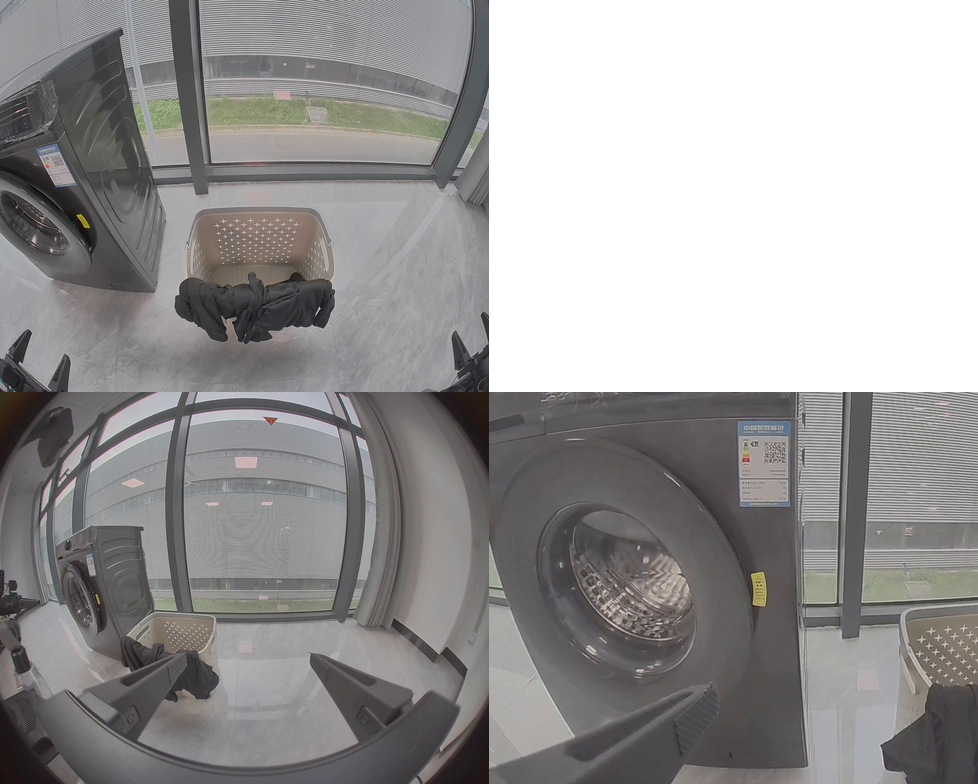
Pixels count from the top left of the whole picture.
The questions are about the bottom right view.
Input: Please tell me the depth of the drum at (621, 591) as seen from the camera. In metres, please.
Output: I'd say 0.647 m.
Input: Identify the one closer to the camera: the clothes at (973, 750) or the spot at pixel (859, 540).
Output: That's the clothes at (973, 750).
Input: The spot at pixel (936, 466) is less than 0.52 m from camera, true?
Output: No.
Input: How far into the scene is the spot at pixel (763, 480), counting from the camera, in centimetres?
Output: I'd estimate 37.2 cm.
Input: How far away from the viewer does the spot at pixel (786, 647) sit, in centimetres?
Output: That's 48.4 cm.
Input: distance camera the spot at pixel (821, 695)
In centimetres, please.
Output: Looks like 84.2 cm.
